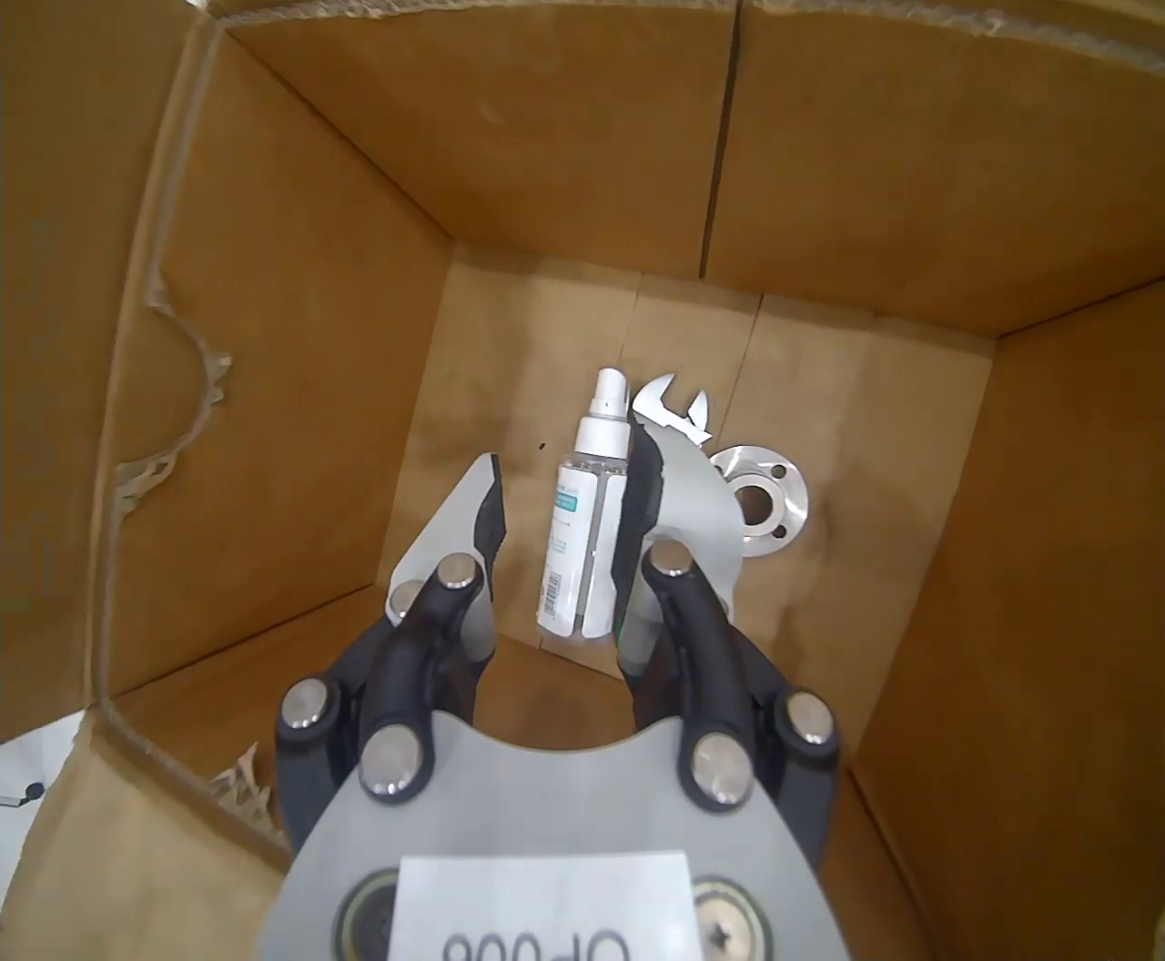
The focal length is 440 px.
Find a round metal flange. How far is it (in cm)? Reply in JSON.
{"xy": [774, 496], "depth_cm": 20.4}
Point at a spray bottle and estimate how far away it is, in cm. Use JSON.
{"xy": [578, 537], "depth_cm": 20.0}
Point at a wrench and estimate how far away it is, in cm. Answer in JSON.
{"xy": [657, 403], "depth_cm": 22.6}
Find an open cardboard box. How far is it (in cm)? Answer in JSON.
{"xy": [274, 273], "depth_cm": 15.9}
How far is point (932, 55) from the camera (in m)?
0.077
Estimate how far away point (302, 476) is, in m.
0.200
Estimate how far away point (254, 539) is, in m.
0.184
